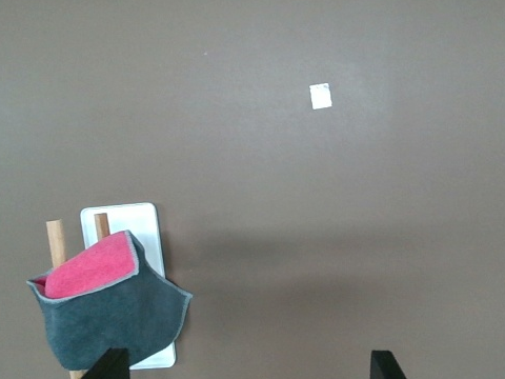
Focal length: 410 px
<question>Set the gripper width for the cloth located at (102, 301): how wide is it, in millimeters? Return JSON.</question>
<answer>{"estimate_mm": 148}</answer>
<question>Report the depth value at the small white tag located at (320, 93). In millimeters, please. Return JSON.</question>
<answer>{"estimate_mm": 536}</answer>
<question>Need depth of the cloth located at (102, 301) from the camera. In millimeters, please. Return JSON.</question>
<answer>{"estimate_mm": 452}</answer>
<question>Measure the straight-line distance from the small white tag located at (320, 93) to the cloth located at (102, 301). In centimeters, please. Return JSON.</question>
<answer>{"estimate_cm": 36.7}</answer>
